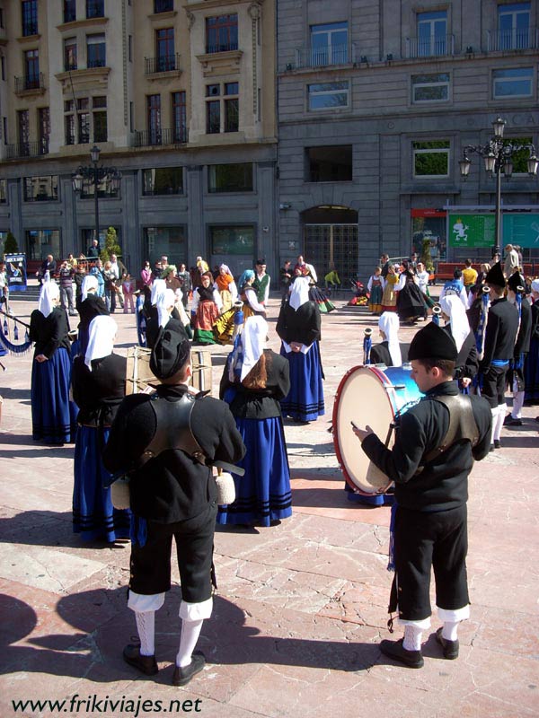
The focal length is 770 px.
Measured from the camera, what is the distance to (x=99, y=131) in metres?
37.5

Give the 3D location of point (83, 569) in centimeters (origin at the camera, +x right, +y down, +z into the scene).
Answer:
(-136, 154, 564)

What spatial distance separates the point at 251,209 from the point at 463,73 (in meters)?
10.3

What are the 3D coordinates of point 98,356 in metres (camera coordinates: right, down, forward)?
(-1.34, -0.02, 6.06)

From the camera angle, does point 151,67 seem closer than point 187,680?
No

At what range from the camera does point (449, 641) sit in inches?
172

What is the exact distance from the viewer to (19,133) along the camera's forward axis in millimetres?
40375

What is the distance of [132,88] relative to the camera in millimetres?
36469

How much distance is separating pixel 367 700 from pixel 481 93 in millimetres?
28981

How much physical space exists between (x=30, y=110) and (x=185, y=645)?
40.2 m

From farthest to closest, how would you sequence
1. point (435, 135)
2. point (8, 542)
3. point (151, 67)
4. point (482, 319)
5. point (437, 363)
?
1. point (151, 67)
2. point (435, 135)
3. point (482, 319)
4. point (8, 542)
5. point (437, 363)

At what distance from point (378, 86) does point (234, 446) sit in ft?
95.2

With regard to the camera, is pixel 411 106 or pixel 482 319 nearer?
pixel 482 319

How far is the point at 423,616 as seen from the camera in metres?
4.20

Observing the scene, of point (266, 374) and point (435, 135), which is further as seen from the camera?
point (435, 135)

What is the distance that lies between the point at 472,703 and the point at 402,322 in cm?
1700

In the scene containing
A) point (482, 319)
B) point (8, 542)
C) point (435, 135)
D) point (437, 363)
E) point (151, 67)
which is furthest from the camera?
point (151, 67)

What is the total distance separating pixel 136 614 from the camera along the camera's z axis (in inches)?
168

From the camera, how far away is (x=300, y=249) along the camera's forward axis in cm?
3306

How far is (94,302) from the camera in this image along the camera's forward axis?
7527 mm

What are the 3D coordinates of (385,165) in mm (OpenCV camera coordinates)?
(4645, -7730, 30906)

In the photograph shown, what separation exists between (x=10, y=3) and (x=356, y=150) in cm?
2092

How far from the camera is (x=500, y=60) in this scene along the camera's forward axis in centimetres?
2900
